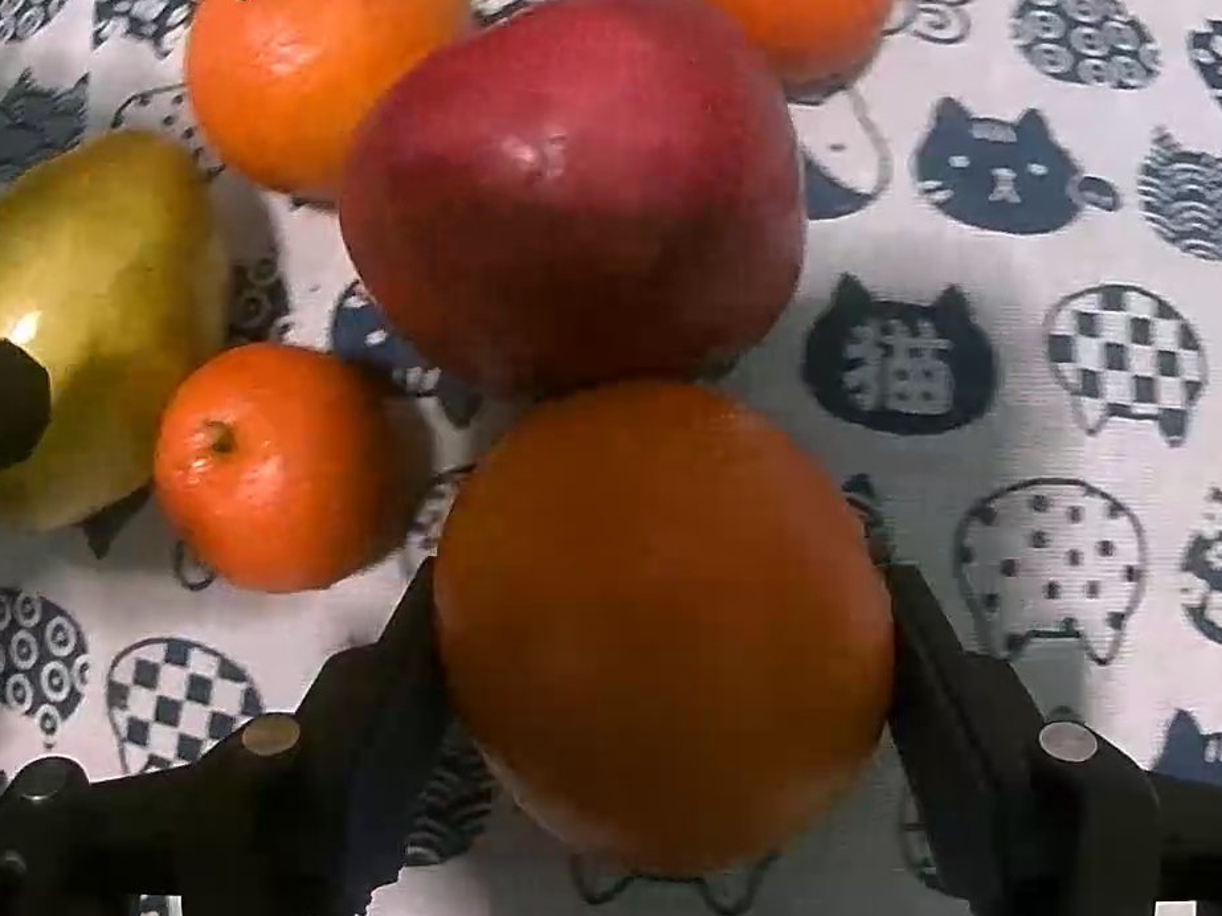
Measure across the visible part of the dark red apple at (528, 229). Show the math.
Actual span ≈ 6.6 cm
Edges: (375, 300), (787, 112)
Span in pixels = √((787 - 375)² + (300 - 112)²) = 453 px
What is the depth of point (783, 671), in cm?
8.3
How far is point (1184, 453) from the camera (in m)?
0.14
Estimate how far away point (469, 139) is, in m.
0.10
